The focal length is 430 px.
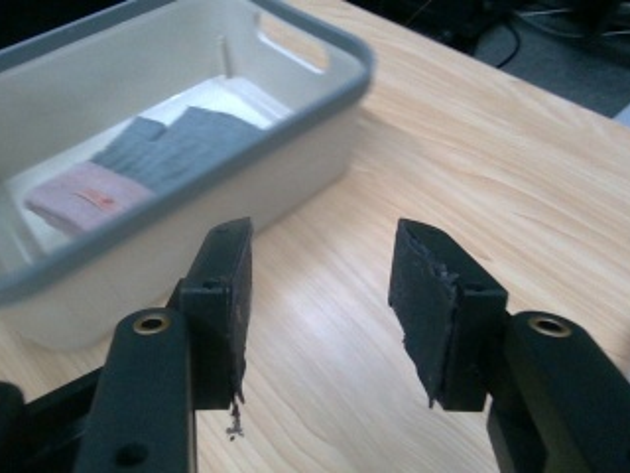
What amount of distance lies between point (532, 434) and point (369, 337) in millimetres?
186

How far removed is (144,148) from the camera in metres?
0.308

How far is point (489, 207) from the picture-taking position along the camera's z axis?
309 millimetres

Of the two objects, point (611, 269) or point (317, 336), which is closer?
point (317, 336)

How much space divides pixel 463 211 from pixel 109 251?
23.1 centimetres

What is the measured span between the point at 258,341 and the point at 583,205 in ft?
0.797

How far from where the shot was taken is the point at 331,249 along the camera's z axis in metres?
0.287

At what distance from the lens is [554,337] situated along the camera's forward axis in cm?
6.8

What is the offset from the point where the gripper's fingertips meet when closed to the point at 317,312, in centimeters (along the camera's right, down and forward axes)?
(0.2, 3.9, 14.6)

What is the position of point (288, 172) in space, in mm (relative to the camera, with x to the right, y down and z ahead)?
(-17, -39, 262)

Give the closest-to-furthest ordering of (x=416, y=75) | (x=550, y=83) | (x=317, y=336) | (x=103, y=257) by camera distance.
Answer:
(x=103, y=257)
(x=317, y=336)
(x=416, y=75)
(x=550, y=83)

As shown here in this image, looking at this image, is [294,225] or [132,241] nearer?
[132,241]

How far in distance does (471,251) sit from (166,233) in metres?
0.192

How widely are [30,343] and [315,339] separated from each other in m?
0.170

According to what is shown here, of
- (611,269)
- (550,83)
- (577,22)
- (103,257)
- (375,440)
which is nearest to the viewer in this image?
(103,257)

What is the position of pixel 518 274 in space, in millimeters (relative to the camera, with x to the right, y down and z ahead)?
(126, 24, 277)

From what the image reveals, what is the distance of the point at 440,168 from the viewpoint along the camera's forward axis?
0.333 metres

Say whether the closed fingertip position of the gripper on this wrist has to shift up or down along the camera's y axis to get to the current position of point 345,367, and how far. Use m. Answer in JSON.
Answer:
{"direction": "down", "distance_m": 0.066}

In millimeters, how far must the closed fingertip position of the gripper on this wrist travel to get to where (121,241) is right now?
120

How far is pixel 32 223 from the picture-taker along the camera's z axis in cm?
29.3

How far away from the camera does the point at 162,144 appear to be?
1.013ft

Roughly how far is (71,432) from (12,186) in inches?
12.94

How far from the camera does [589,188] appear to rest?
1.057 ft

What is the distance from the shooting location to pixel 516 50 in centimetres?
151.5

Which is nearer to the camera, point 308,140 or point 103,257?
point 103,257

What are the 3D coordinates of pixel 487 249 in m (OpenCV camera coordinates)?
(0.112, 0.008, 0.289)

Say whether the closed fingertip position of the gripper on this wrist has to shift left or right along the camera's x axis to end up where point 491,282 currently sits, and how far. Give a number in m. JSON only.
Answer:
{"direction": "right", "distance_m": 0.031}
